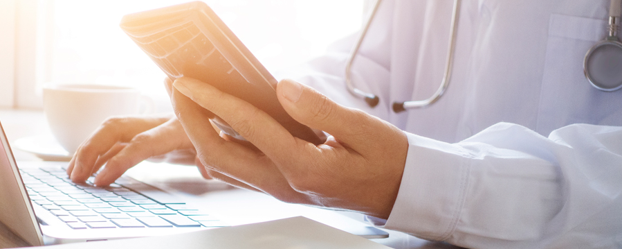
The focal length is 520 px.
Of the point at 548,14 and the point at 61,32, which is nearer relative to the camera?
the point at 548,14

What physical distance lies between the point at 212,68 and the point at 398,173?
19cm

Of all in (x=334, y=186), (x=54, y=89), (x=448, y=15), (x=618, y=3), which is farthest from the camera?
(x=448, y=15)

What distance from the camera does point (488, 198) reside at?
472mm

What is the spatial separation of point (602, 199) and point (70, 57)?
133 centimetres

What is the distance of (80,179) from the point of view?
22.7 inches

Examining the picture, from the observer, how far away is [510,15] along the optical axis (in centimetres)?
79

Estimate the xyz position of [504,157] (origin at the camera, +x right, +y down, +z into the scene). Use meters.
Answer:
(0.18, 0.03, 0.49)

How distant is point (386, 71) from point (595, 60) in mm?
433

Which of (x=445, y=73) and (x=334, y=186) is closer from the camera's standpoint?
(x=334, y=186)

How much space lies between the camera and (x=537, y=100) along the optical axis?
76cm

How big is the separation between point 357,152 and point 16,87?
127 cm

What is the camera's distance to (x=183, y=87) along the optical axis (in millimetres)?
410

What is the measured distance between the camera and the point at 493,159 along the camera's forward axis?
48 centimetres

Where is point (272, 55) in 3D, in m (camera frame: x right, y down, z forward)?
(-0.12, -0.22, 1.61)

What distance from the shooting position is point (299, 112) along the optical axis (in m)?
0.40

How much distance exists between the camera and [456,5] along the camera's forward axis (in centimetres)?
88

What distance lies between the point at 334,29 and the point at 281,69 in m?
0.79

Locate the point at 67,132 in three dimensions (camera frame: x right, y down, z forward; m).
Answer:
(-0.38, 0.01, 0.80)

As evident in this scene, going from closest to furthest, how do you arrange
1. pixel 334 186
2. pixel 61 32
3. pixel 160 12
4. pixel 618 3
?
pixel 160 12 < pixel 334 186 < pixel 618 3 < pixel 61 32

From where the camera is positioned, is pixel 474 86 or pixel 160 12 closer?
pixel 160 12

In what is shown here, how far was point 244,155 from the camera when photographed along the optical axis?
1.51 feet

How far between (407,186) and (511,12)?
454mm
